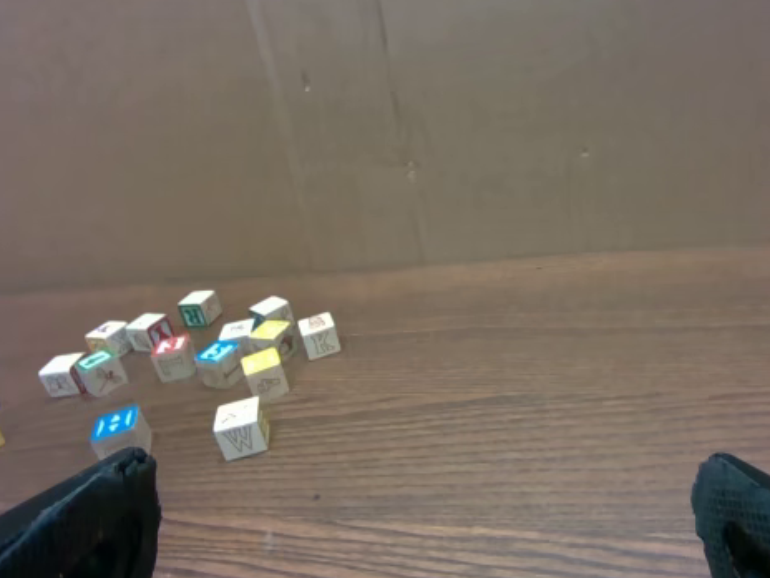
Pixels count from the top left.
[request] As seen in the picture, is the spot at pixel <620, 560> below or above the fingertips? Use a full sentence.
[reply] The spot at pixel <620, 560> appears below the fingertips in the picture.
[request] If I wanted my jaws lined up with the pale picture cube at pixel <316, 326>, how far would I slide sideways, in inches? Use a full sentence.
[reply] For the fingers to line up with the pale picture cube at pixel <316, 326>, the hand should shift 4.5 in left.
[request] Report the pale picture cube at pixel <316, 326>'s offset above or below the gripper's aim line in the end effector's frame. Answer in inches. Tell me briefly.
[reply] Go 6.7 in down.
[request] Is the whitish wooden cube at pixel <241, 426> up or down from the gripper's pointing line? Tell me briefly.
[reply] Move down.
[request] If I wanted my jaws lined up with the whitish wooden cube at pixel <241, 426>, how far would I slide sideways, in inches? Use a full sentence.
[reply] For the fingers to line up with the whitish wooden cube at pixel <241, 426>, the hand should shift 5.5 in left.
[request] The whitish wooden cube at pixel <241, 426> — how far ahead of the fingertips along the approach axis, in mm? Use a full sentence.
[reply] The whitish wooden cube at pixel <241, 426> lies ahead of the gripper tips, along the gripper axis, by 230 mm.
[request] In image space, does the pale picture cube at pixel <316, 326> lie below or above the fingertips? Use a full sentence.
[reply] In the picture, the pale picture cube at pixel <316, 326> is above the fingertips.
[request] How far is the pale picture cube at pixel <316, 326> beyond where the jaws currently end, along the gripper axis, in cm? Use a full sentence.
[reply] The approach-axis offset between the TCP and the pale picture cube at pixel <316, 326> is 36.0 cm.
